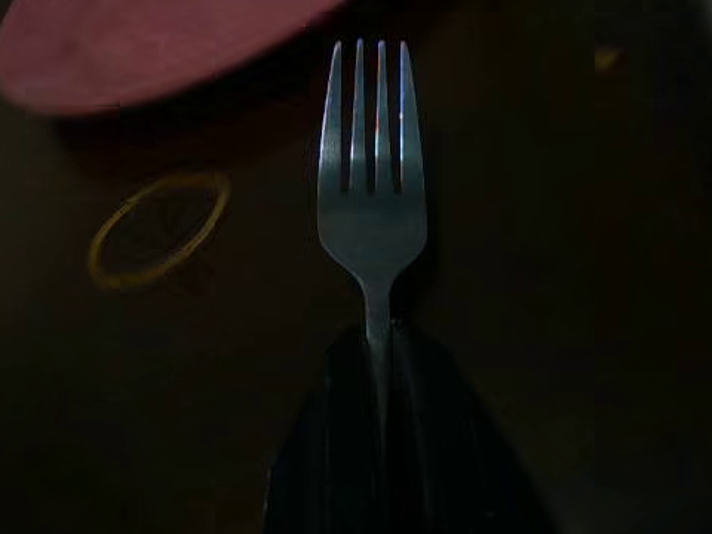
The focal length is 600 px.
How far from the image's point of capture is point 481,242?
135mm

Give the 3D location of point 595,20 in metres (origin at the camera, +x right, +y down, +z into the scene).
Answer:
(0.064, -0.066, 0.166)

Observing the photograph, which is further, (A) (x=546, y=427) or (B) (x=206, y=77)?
(B) (x=206, y=77)

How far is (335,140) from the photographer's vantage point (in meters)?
0.14

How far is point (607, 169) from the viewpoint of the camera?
0.14 meters

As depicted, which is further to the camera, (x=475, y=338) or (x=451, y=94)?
(x=451, y=94)

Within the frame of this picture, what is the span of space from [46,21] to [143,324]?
0.18 m

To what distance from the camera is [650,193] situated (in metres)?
0.13

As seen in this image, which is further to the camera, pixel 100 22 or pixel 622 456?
pixel 100 22

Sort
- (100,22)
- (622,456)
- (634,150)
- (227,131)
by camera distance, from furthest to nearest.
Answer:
(100,22), (227,131), (634,150), (622,456)

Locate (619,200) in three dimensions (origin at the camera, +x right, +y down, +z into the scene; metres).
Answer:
(0.055, -0.014, 0.131)

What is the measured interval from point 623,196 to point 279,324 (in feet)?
0.26

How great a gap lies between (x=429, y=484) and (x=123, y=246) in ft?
0.43

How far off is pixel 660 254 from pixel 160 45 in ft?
0.62

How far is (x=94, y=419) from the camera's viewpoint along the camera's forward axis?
0.14 metres

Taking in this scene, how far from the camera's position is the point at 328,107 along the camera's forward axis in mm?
158

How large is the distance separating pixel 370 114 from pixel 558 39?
0.06 m

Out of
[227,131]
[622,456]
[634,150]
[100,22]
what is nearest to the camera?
[622,456]

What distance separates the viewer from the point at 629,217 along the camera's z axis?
128 millimetres

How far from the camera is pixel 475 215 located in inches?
5.47

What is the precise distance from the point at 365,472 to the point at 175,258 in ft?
0.35

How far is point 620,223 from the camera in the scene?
12.8cm

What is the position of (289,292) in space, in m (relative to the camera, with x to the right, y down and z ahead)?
(-0.016, 0.006, 0.143)
